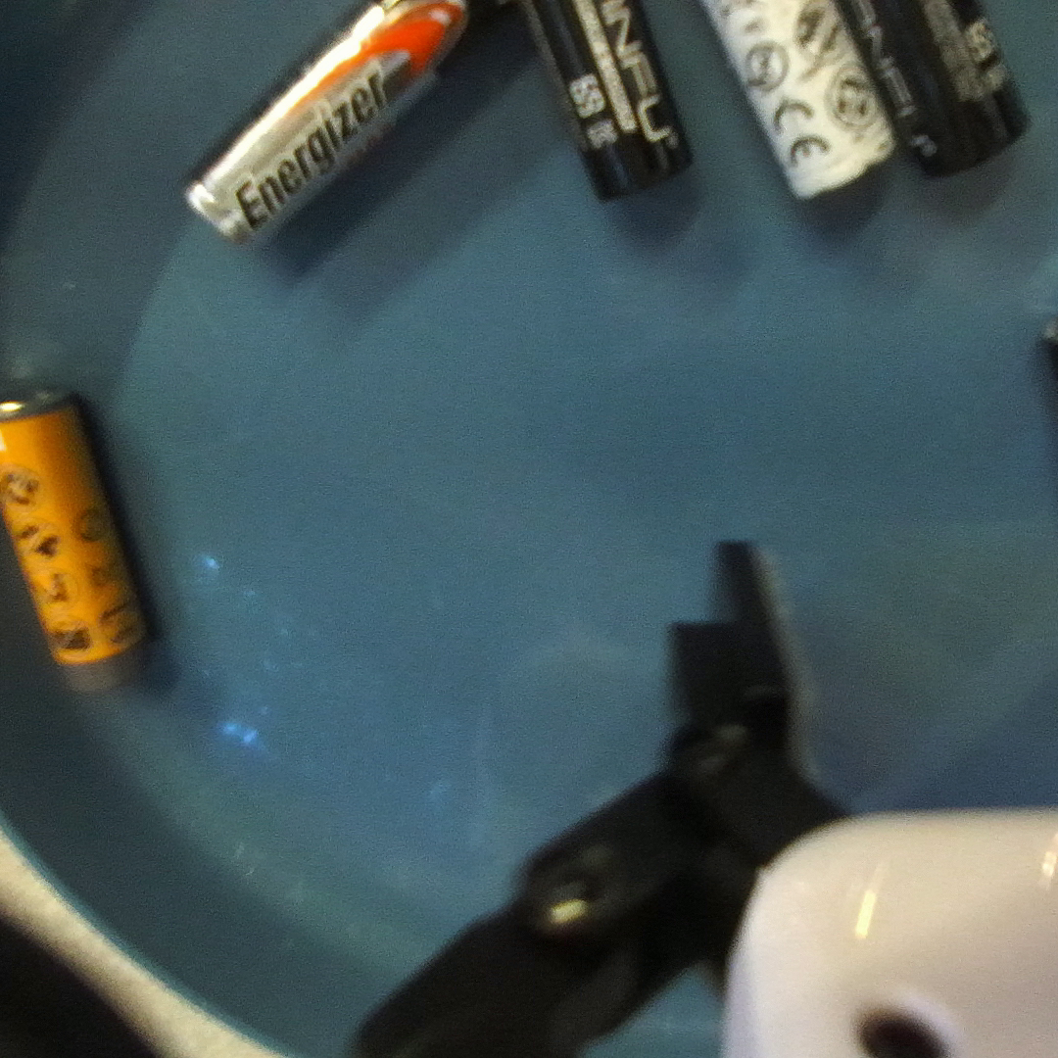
Determine if the dark battery seen at (576, 53) sits right or left of the orange battery seen at (27, 431) in the picture.
1. left 2. right
2

Up or down in the image: which way must the orange battery seen at (27, 431) move to reach the dark battery seen at (576, 53)?
1. up 2. down
1

